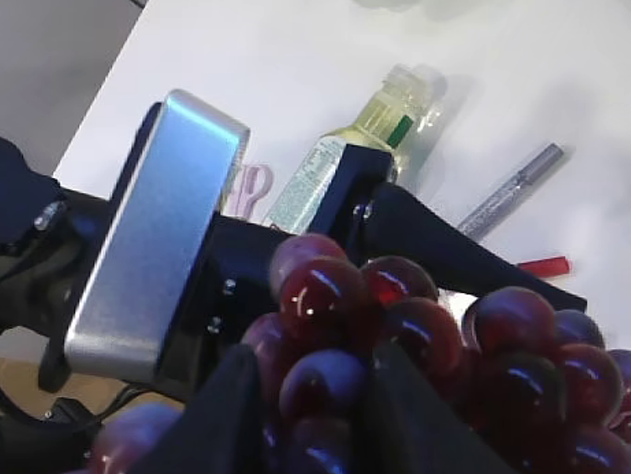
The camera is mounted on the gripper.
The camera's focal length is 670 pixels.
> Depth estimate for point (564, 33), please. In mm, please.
around 521 millimeters
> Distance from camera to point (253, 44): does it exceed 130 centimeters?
no
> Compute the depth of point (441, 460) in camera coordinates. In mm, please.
around 81 millimeters
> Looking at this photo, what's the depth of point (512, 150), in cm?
around 51.7 centimeters
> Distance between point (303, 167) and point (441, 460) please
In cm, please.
around 46.9 centimeters
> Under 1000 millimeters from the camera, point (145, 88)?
yes
